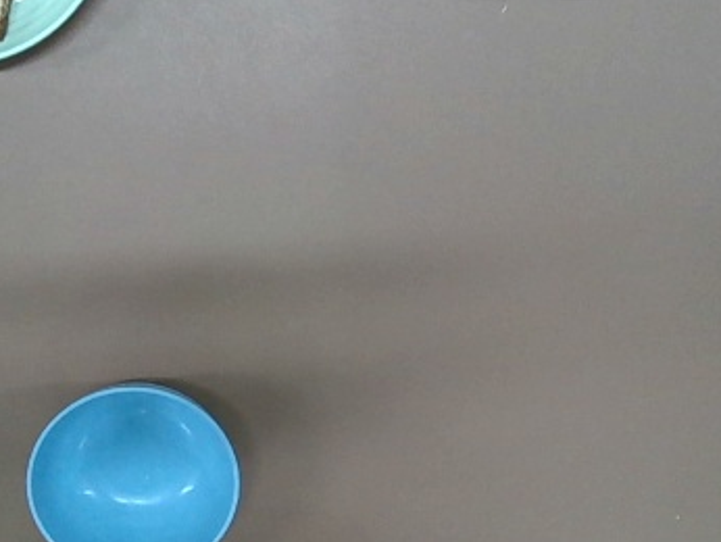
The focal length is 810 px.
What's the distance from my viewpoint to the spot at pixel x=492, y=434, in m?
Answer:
I'd estimate 0.593 meters.
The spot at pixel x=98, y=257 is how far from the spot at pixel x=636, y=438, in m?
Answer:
Just about 0.406 meters.
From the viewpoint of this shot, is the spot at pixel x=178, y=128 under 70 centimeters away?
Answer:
Yep
